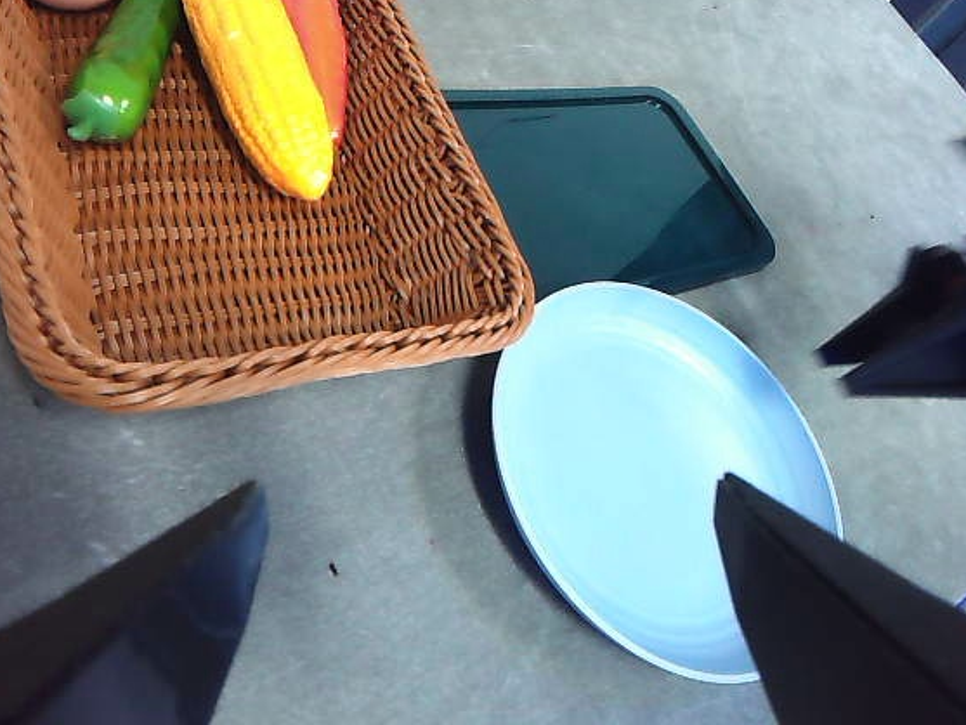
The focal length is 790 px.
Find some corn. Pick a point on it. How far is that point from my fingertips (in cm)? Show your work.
Where the fingertips would meet: pixel (499, 498), depth ≈ 12.3 cm
Corn: pixel (247, 40), depth ≈ 35.8 cm
Forward = object depth - fingertip depth = 35.8 - 12.3 = 23.5 cm
Right of the fingertips ≈ -11.3 cm
Down from the fingertips ≈ -15.2 cm
Total distance = √(forward² + right² + down²) = √(23.5² + (-11.3)² + (-15.2)²) = 30.2 cm
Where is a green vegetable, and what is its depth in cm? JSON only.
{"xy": [117, 82], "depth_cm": 32.9}
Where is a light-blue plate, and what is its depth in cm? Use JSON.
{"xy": [628, 403], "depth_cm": 41.6}
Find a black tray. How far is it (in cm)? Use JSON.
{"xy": [613, 188], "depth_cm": 51.5}
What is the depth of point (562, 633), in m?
0.335
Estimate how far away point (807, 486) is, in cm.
42.3
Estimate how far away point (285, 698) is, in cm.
27.6
